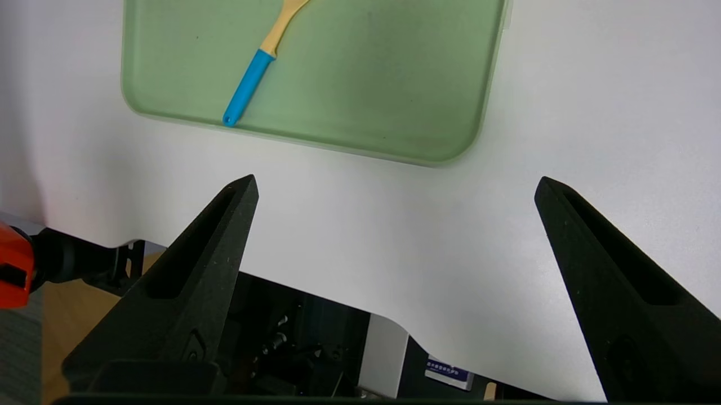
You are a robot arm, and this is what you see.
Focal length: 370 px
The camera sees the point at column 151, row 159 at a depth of 40.3 cm.
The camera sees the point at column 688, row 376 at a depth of 6.3 cm.
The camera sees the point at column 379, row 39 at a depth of 31.1 cm.
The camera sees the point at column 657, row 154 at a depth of 25.7 cm.
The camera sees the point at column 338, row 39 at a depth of 32.2 cm.
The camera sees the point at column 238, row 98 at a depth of 34.3 cm.
